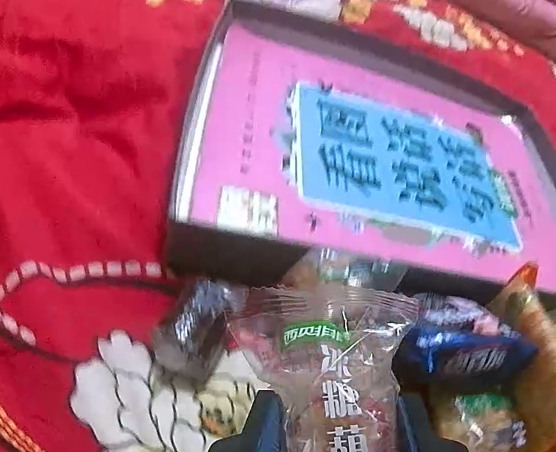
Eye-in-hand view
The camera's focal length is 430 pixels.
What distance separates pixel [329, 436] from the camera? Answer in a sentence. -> Along the camera's viewing axis, pixel [329, 436] is 9.2 cm out.
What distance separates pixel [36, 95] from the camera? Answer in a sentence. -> Along the camera's viewing axis, pixel [36, 95] is 22.8 cm out.
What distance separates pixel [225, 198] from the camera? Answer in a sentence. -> Along the camera's viewing axis, pixel [225, 198] is 21.7 cm out.
